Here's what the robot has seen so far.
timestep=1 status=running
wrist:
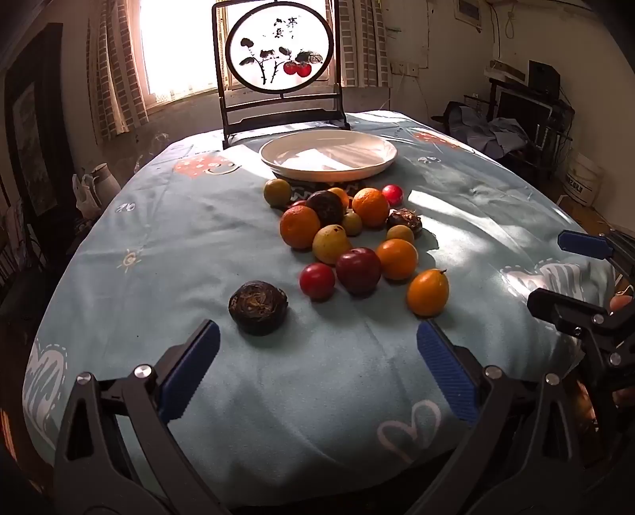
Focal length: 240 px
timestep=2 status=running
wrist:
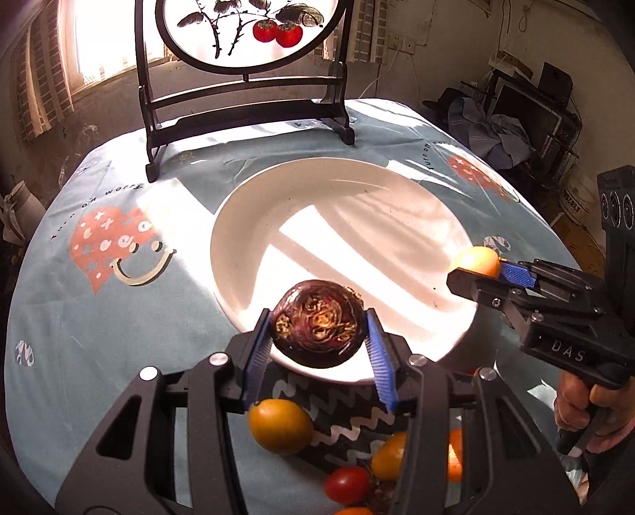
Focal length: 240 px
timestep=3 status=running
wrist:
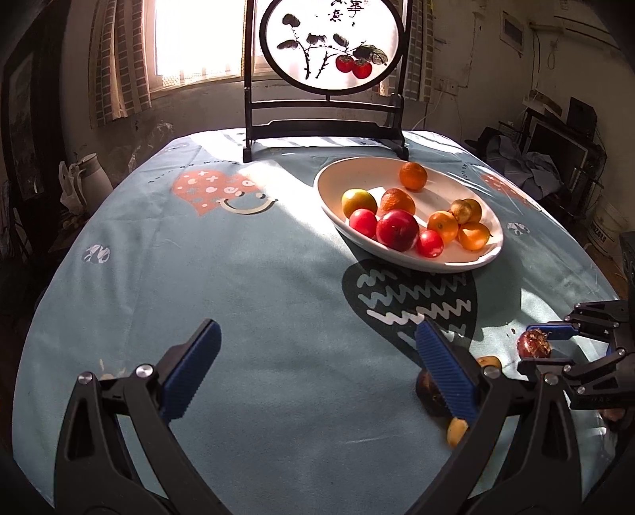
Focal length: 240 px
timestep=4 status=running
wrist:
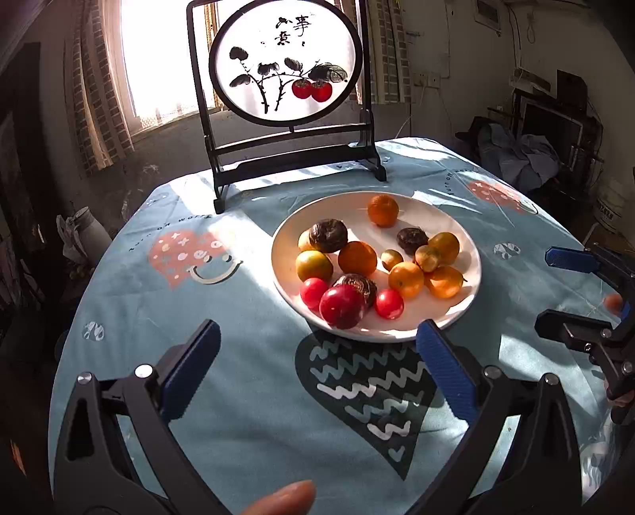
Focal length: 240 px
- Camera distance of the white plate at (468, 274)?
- 9.6 inches
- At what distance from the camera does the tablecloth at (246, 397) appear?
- 7.3 inches
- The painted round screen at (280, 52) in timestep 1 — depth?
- 19.8 inches
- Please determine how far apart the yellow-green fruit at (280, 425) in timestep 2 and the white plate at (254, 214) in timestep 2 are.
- 7.6 inches
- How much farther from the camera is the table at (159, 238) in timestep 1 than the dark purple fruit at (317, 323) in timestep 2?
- 7.4 inches
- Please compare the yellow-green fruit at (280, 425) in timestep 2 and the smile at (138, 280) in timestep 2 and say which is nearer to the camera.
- The yellow-green fruit
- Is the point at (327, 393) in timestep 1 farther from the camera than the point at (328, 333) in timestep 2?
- Yes
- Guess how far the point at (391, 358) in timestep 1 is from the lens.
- 5.8 inches
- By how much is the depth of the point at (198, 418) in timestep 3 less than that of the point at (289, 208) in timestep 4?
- 11.7 inches
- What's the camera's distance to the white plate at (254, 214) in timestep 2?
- 9.5 inches
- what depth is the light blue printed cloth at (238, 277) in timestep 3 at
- 8.4 inches
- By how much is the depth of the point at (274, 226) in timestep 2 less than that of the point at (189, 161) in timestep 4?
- 28.5 inches
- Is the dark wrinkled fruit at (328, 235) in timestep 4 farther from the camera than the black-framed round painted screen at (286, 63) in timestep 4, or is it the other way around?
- The black-framed round painted screen
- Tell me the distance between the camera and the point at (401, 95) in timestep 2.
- 39.8 inches
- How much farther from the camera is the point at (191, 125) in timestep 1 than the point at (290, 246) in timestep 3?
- 31.4 inches
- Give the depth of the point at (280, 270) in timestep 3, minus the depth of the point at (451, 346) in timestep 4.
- 5.6 inches
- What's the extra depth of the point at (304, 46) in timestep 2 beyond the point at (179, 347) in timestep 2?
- 5.0 inches
